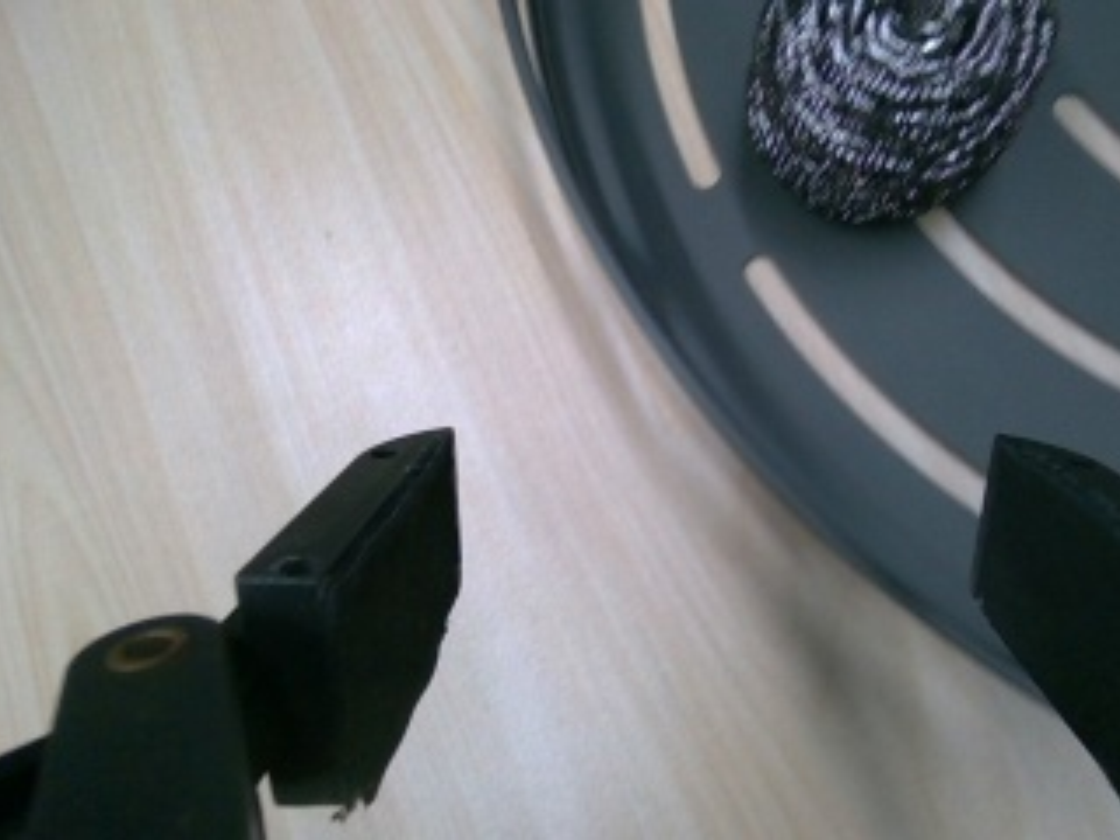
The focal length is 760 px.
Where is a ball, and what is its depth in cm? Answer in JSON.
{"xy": [901, 96], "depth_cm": 14.2}
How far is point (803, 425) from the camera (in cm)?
17.6
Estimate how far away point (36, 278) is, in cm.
20.8
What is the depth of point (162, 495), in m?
0.20
